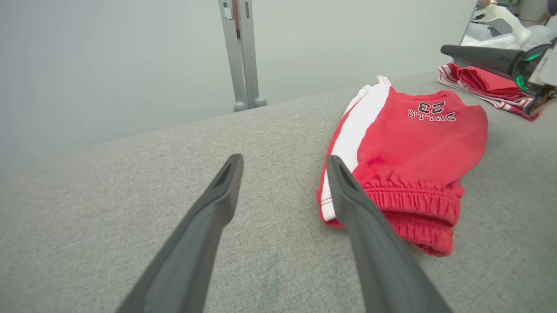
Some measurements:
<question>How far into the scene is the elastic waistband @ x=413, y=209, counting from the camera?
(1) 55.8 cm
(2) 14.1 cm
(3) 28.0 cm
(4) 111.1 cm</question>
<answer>(2) 14.1 cm</answer>
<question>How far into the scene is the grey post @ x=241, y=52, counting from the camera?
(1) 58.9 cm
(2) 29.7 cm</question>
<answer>(1) 58.9 cm</answer>
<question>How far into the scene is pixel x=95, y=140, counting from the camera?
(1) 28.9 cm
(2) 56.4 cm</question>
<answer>(2) 56.4 cm</answer>
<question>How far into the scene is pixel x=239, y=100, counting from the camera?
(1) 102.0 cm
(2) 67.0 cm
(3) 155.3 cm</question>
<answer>(2) 67.0 cm</answer>
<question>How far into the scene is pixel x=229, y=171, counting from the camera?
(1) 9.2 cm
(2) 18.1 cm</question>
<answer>(1) 9.2 cm</answer>
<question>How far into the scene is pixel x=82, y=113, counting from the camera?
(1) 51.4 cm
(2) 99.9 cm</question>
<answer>(1) 51.4 cm</answer>
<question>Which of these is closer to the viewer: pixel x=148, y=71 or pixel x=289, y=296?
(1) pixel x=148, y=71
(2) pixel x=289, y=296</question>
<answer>(2) pixel x=289, y=296</answer>
